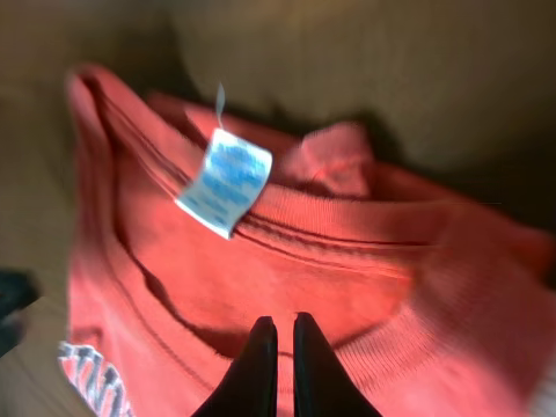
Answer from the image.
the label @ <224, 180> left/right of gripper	left
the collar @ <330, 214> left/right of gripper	right
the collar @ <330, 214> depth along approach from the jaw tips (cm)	4.5
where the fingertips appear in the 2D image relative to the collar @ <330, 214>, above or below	below
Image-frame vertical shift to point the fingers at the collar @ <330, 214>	up
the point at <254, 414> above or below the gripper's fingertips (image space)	below
